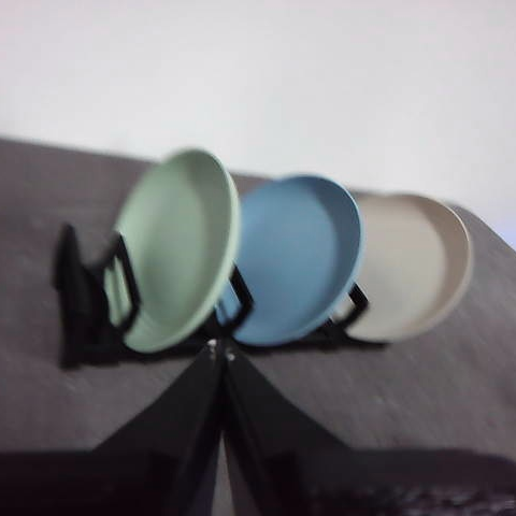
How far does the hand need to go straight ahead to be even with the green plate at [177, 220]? 36.5 centimeters
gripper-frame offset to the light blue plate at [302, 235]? right by 9.1 centimeters, down by 9.5 centimeters, forward by 40.5 centimeters
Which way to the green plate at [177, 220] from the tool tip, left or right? left
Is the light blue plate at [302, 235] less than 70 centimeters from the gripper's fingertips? yep
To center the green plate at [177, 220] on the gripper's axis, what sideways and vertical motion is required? left by 4.4 centimeters, down by 6.6 centimeters
